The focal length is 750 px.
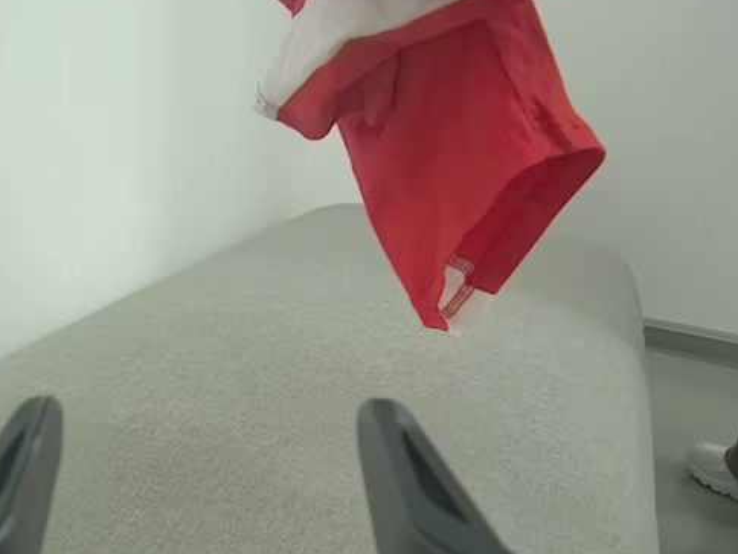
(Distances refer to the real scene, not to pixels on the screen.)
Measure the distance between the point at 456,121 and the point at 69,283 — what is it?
543 mm

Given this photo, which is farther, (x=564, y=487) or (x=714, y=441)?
(x=714, y=441)

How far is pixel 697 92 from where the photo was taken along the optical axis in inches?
63.30

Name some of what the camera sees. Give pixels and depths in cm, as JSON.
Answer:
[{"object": "clothing", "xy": [435, 103], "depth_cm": 35.3}, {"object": "seat", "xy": [237, 547], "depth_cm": 39.0}]

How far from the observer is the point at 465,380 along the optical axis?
61.5 centimetres

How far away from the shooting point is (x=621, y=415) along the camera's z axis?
647 mm

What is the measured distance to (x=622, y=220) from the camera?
1709mm

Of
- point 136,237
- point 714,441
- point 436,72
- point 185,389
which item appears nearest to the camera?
point 436,72

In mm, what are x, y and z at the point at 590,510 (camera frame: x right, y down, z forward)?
(139, 147, 484)

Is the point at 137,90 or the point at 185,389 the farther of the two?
the point at 137,90

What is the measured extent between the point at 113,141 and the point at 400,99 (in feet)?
1.724

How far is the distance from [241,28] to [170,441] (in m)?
0.730

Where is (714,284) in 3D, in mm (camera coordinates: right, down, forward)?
(707, 26, 1722)

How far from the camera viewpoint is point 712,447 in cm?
131.4

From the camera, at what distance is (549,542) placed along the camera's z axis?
43.8cm

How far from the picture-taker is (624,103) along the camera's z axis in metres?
1.635

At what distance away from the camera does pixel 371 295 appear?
30.45 inches

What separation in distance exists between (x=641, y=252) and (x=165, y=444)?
1.431 metres
